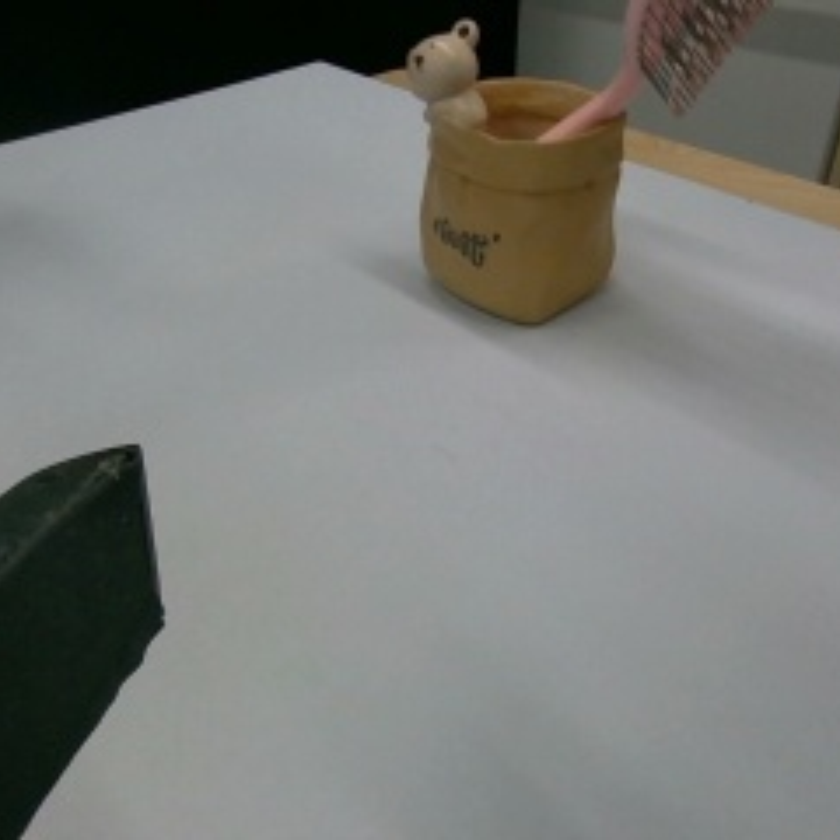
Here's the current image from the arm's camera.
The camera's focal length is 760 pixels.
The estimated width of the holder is 0.075 meters.
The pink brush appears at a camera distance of 0.256 meters.
